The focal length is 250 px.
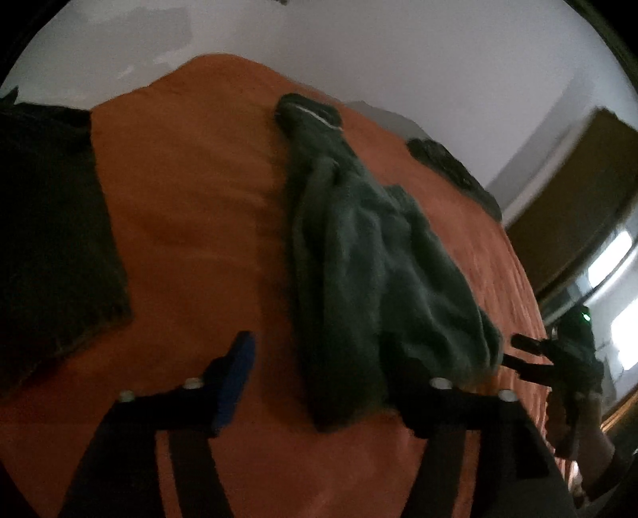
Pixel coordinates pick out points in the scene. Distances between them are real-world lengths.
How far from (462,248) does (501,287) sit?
0.17 m

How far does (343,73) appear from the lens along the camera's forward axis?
0.91m

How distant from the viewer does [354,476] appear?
0.497ft

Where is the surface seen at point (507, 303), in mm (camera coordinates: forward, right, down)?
(481, 475, 92)

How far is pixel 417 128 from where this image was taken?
1.08m

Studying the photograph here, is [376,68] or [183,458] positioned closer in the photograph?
[183,458]

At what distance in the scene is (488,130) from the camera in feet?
3.27

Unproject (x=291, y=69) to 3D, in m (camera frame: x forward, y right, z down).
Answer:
(0.898, -0.132, -0.953)

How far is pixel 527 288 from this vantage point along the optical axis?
24.94 inches

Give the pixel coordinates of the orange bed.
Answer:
(191, 223)

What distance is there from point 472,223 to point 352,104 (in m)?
0.83

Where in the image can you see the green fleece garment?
[371, 254]

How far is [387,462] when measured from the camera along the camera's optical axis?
169 millimetres

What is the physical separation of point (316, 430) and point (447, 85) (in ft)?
4.70

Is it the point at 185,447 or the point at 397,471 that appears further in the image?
the point at 397,471

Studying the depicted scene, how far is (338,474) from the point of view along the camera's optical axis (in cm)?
14.9

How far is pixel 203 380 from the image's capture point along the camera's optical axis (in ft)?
0.24

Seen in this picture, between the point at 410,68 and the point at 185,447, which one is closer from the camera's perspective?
the point at 185,447

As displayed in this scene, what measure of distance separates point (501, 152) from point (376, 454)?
165.4cm
